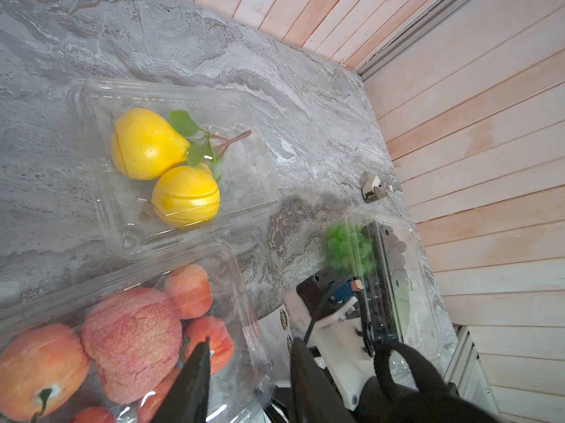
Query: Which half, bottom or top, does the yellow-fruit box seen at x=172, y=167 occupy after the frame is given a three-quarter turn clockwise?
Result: bottom
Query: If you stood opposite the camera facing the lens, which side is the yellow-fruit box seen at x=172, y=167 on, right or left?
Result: right
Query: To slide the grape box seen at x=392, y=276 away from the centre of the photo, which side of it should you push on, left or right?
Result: left
